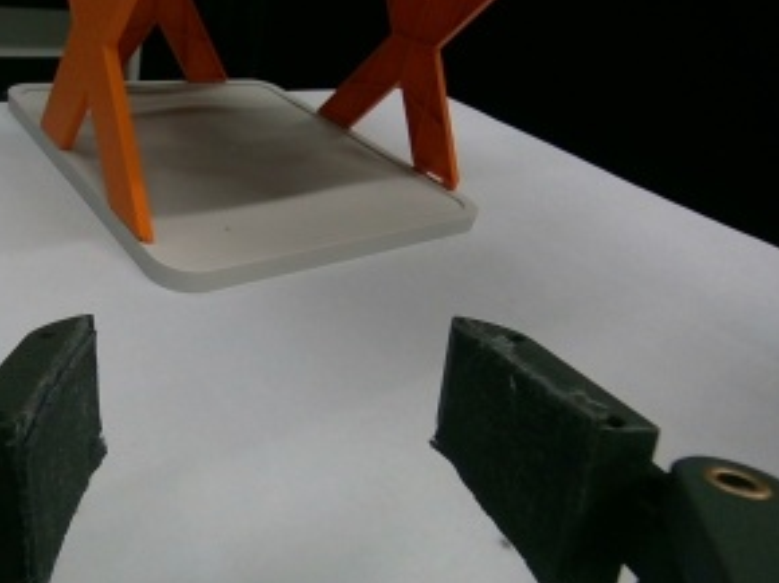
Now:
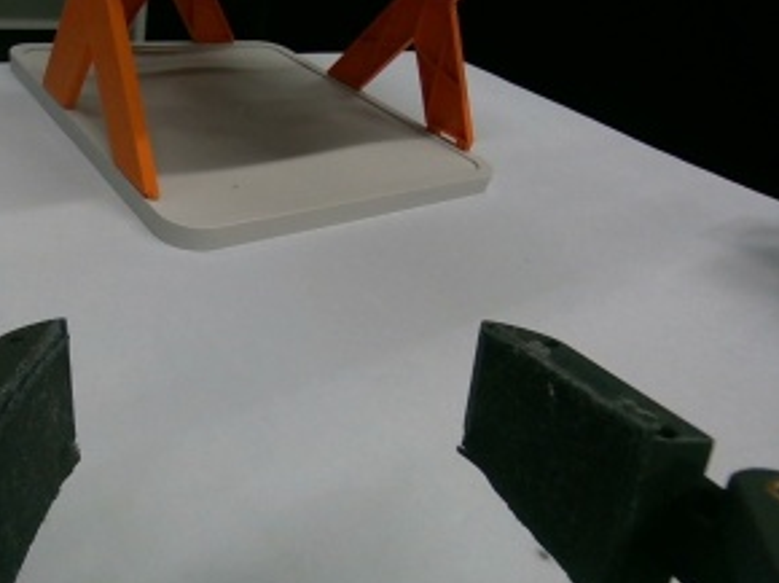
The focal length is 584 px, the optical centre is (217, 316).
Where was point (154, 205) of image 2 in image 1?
[148, 248]
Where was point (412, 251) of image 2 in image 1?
[400, 291]
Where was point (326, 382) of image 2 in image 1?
[316, 426]
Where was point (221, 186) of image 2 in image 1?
[214, 228]
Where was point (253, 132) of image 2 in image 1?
[245, 173]
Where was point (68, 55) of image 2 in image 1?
[66, 99]
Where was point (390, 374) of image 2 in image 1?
[379, 418]
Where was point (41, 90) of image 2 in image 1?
[39, 131]
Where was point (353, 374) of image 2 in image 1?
[342, 418]
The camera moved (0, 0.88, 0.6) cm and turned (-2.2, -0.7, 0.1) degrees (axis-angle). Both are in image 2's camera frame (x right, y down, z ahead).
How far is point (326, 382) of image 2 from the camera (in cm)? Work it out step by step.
Match in image 1: (316, 426)
Lens distortion: small
Corrected for the turn = (316, 426) rotated by (2.2, 0.7, -0.1) degrees = (323, 403)
Shift in y = 403 - 382 = 21 px
Pixels from centre = 403 - 316 = 87 px
Depth = (focal length * move down - pixels from centre * move ahead) / shift = (584 * 0.88 - 87 * 0.6) / 21 = (513.92 - 52.2) / 21 = 461.72 / 21 = 22.0 cm
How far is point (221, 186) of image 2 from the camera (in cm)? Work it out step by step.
Match in image 1: (214, 228)
Lens distortion: small
Corrected for the turn = (214, 228) rotated by (2.2, 0.7, -0.1) degrees = (221, 205)
Shift in y = 205 - 186 = 19 px
Pixels from centre = 205 - 316 = -111 px
Depth = (focal length * move down - pixels from centre * move ahead) / shift = (584 * 0.88 - (-111) * 0.6) / 19 = (513.92 - (-66.6)) / 19 = 580.52 / 19 = 30.6 cm
